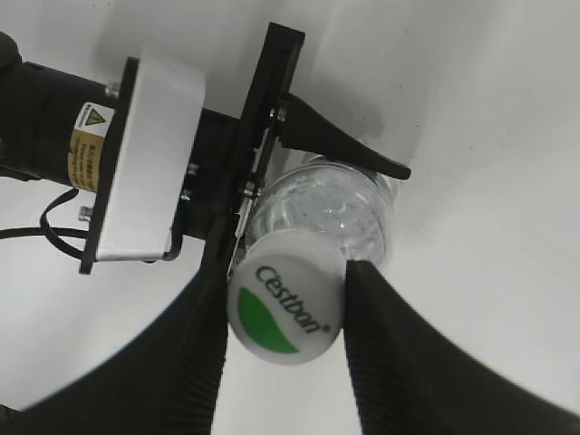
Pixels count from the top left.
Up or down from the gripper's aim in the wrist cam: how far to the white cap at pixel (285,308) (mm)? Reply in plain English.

To bring the jaws onto the white cap at pixel (285,308) vertically in the wrist view, the gripper should travel 4 millimetres down.

